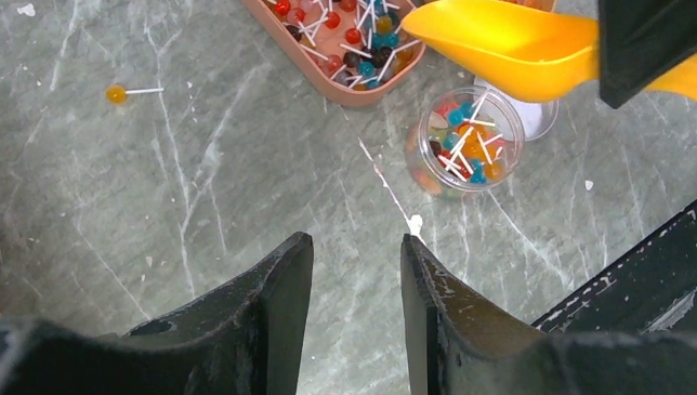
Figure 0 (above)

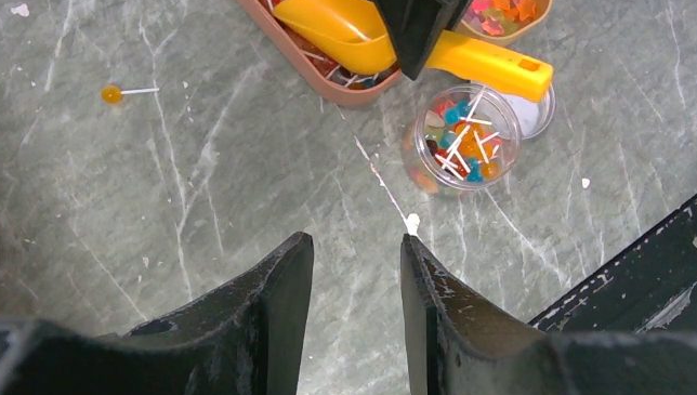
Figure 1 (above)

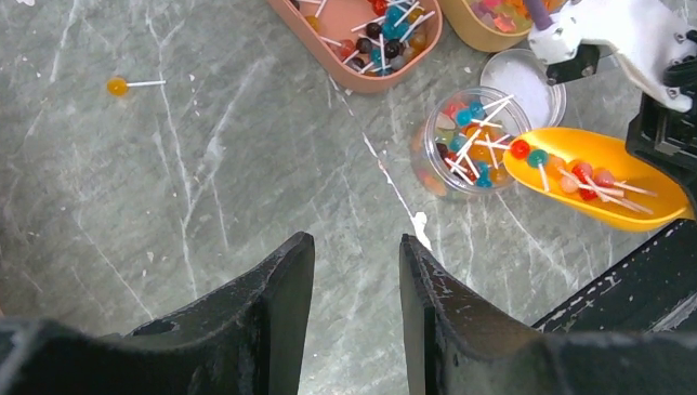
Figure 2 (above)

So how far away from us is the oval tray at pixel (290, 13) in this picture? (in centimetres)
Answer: ~36.6 cm.
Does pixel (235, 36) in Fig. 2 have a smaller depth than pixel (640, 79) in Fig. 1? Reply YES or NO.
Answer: YES.
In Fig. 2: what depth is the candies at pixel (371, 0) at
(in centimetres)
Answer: ~40.0 cm.
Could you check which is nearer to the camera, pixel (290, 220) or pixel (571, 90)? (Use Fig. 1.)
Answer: Pixel (290, 220).
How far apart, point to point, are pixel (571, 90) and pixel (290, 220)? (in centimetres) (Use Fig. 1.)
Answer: ~29.9 cm.
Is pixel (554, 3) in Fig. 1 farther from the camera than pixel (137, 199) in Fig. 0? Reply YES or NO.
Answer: YES.
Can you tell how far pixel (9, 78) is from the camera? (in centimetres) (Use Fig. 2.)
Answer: ~36.1 cm.
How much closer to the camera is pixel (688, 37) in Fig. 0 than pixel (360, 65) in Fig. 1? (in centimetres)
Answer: 15.2 cm.
